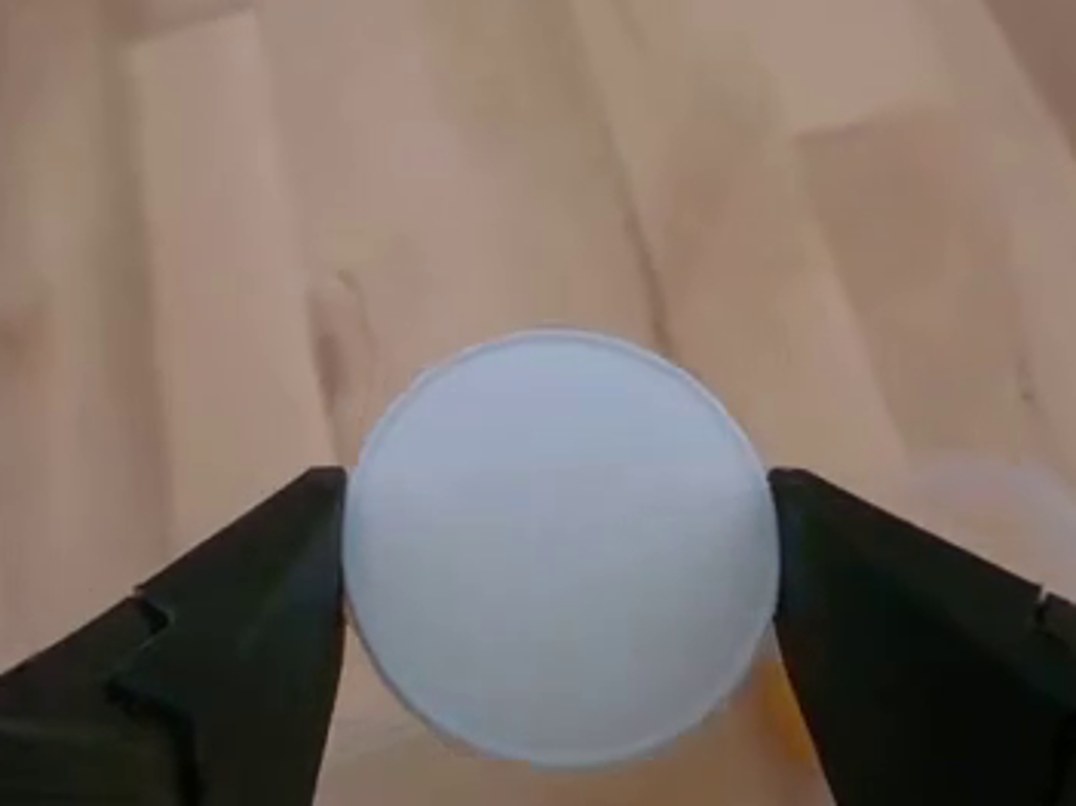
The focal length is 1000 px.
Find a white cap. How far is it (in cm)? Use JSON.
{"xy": [559, 504], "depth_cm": 10.1}
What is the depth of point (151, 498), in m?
0.256
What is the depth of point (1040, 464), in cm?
23.8
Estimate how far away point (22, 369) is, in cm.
27.1
